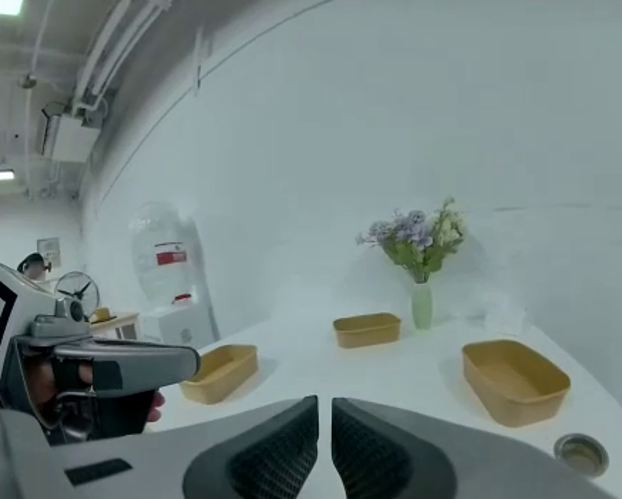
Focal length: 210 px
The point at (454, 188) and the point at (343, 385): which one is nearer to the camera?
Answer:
The point at (343, 385).
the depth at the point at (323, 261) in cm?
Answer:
75.9 centimetres.
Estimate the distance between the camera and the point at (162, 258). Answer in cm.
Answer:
96.1 centimetres.
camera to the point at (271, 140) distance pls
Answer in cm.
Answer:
86.9 centimetres.
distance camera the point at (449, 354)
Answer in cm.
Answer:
35.6 centimetres.
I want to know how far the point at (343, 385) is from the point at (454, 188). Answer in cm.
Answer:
60.6 centimetres.
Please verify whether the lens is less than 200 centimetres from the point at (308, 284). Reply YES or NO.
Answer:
YES.
